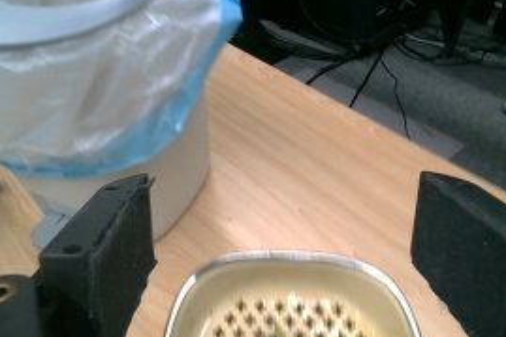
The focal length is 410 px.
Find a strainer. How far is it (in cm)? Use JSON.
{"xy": [316, 298], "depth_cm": 26.6}
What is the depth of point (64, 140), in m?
0.28
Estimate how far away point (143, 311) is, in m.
0.37
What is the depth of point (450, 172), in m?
0.48
